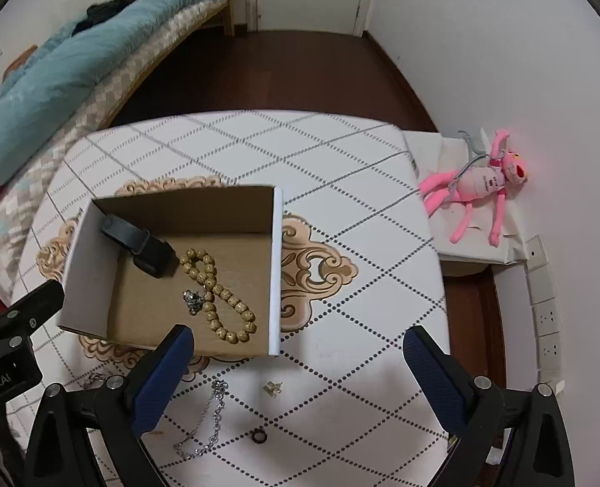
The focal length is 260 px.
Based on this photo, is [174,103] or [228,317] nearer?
[228,317]

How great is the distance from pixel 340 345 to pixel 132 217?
223 mm

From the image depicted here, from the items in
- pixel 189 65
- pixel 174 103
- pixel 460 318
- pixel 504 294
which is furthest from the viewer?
pixel 189 65

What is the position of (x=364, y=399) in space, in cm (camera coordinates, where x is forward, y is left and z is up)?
(18.8, -5.6, -13.4)

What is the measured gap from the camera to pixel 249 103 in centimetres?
103.1

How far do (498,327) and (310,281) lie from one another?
0.735 m

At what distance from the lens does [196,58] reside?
1270mm

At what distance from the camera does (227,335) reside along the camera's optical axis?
7.81 inches

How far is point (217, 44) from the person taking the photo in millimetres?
1385

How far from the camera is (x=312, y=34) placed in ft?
5.009

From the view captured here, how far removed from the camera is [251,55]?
1280 millimetres

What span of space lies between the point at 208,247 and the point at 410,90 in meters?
1.372

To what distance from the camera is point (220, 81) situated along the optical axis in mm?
1122

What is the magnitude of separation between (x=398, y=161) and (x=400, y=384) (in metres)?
0.263

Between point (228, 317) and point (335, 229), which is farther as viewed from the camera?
point (335, 229)

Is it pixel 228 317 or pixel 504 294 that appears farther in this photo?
pixel 504 294

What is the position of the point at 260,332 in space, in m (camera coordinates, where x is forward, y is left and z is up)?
(0.206, 0.033, -0.075)

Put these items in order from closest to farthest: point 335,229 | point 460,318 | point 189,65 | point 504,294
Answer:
point 335,229 → point 504,294 → point 460,318 → point 189,65

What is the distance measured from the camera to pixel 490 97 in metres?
0.552

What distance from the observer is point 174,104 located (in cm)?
102.1

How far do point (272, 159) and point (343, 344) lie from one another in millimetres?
217

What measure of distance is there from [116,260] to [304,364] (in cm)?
21.4

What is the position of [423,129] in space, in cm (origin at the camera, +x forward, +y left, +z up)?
(104.2, -58.7, 55.1)
